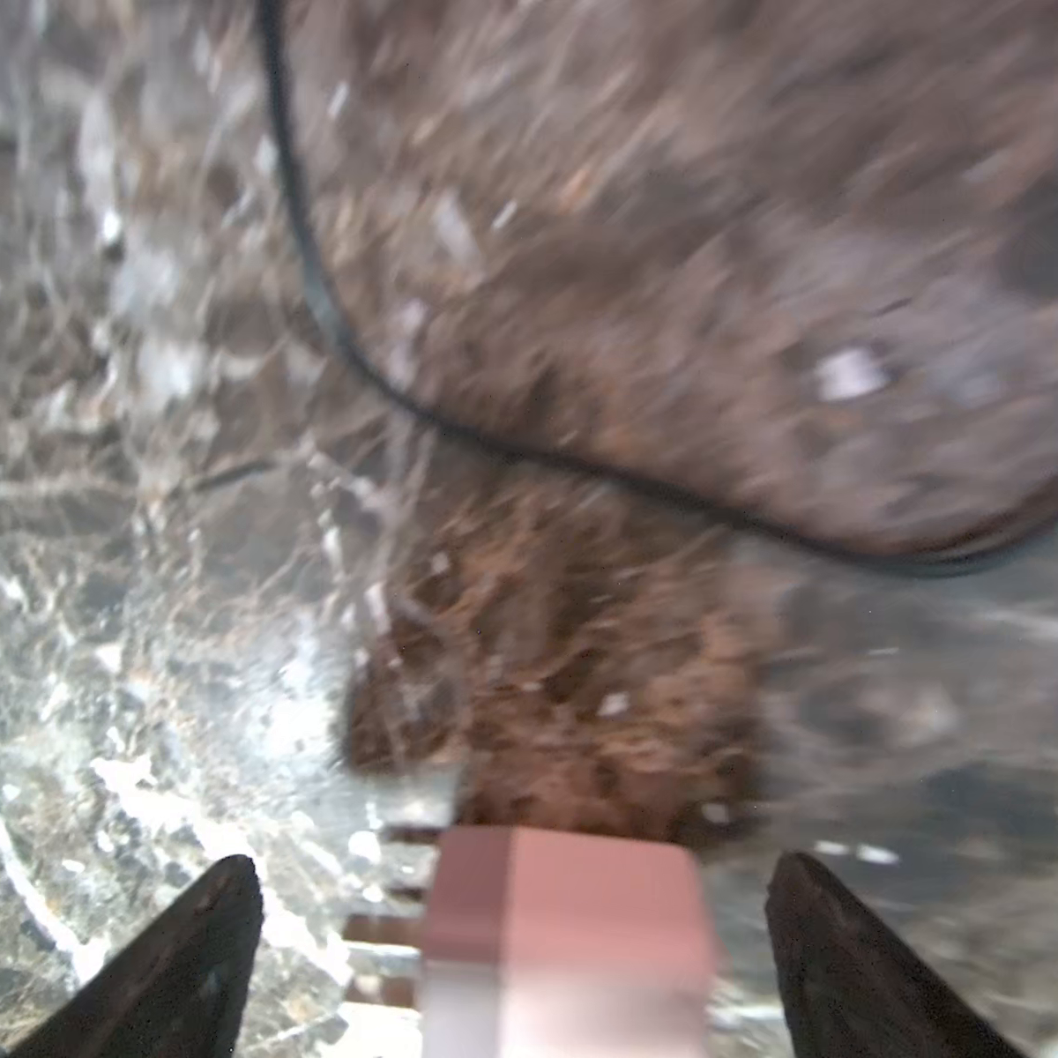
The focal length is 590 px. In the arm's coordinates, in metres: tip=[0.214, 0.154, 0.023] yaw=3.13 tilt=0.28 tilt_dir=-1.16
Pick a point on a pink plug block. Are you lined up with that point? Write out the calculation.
Pink plug block: pixel (569, 935)
Where the gripper would land: (513, 882)
Error right in the image ≈ 0.009 m
Error up in the image ≈ -0.003 m
Image right, in the arm's axes = (cos(yaw), sin(yaw)) = (cos(3.13), sin(3.13)) = (-1.000, 0.012)
Image up, in the arm's axes = (-sin(yaw), cos(yaw)) = (-0.012, -1.000)
Move = error right · image right + error up · image up = 0.009 · (-1.000, 0.012) + (-0.003) · (-0.012, -1.000) = (-0.009, 0.003) m
Target = tip + move = (0.214, 0.154) + (-0.009, 0.003) = (0.205, 0.157) m
Distance to move = √((-0.009)² + 0.003²) = 0.009 m
Lined up (within 0.02 m)? 0.009 < 0.02, so yes
